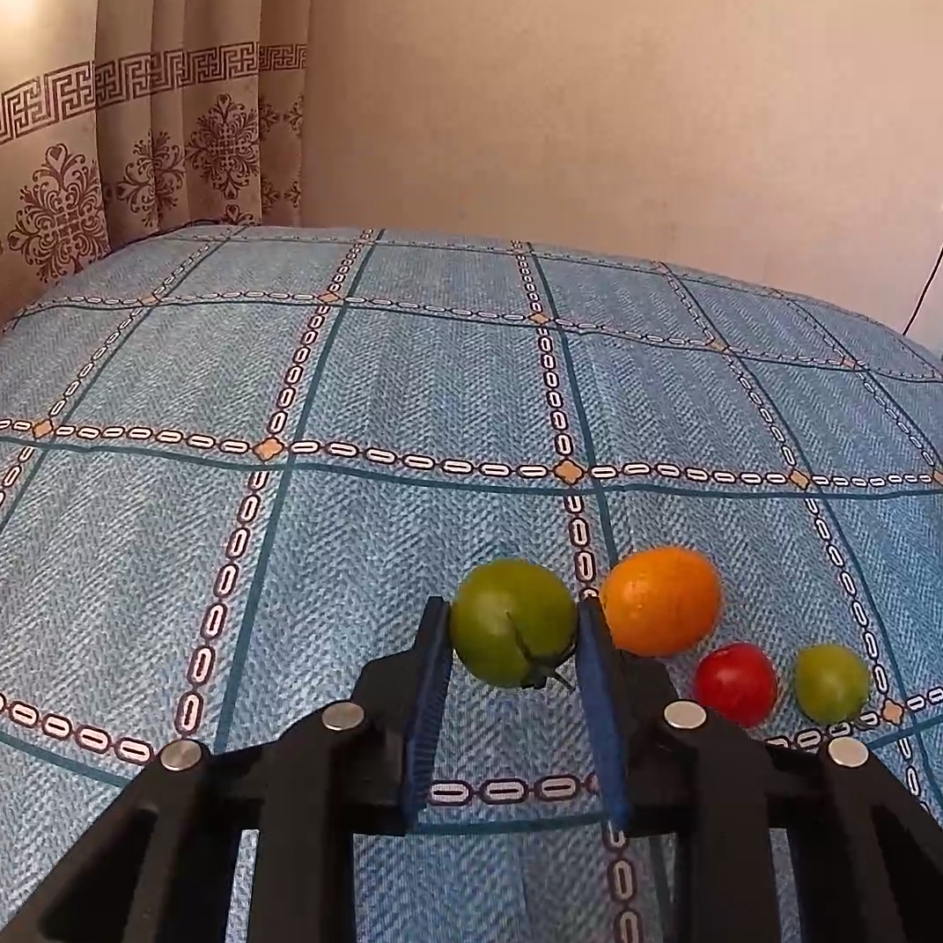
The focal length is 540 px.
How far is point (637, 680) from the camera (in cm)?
9.2
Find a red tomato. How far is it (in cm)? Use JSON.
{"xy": [736, 682], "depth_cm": 15.2}
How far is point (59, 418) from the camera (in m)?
0.200
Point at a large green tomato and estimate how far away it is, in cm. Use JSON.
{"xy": [512, 633], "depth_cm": 11.2}
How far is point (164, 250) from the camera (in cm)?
34.8
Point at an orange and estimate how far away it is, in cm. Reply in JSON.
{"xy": [660, 600], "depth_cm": 16.2}
